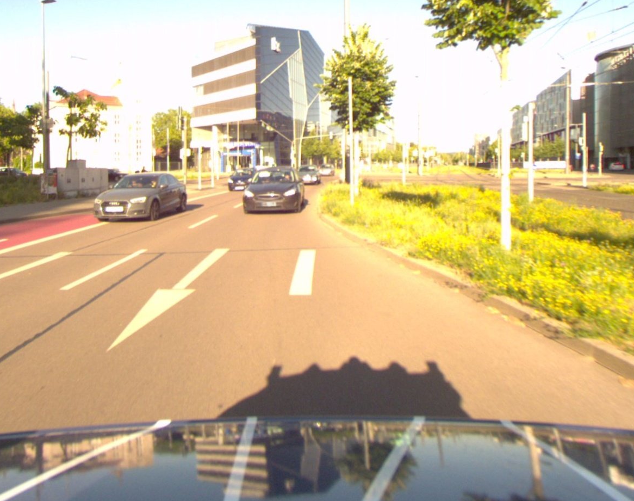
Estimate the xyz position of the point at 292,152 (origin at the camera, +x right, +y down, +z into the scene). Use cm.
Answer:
(-404, -1446, 7174)

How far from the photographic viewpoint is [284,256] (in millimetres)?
9090

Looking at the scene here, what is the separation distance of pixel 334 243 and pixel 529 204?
8.54 meters

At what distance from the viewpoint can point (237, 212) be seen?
661 inches

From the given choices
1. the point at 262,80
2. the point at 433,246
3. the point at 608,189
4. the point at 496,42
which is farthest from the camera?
the point at 262,80

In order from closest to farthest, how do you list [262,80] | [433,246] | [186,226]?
[433,246]
[186,226]
[262,80]

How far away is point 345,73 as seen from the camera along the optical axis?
17.3 metres

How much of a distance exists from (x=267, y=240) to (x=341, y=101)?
7.95 meters

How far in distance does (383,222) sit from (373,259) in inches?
117

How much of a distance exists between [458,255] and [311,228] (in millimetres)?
5000

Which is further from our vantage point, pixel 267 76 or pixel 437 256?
pixel 267 76

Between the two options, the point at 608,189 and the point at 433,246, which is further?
the point at 608,189

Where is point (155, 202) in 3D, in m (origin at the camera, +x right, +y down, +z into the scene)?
(-4.80, -1.38, 13.97)

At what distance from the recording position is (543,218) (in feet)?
45.0

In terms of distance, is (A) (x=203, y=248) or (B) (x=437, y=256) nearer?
(B) (x=437, y=256)

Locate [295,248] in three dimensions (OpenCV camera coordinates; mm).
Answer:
(-484, -54, 9729)

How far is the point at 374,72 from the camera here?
1697 centimetres

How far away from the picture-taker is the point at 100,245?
34.4 ft

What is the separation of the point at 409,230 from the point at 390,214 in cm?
337

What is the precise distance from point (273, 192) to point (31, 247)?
24.8 feet

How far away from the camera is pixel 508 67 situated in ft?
23.4

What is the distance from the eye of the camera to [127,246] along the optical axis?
1027cm

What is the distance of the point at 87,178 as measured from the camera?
22.5m
